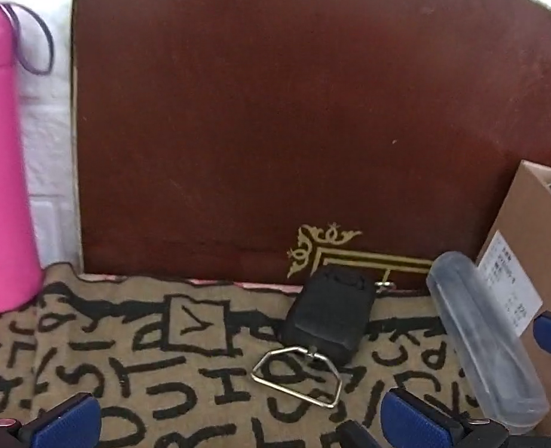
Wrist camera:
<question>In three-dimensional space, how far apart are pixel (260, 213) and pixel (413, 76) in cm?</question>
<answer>14.3 cm.</answer>
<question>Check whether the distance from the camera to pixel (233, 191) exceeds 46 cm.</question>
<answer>No.</answer>
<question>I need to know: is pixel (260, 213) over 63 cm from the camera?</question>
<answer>No.</answer>
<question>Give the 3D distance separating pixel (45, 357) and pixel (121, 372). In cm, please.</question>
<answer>4.4 cm.</answer>
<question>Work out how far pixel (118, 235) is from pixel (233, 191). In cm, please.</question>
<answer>9.1 cm.</answer>
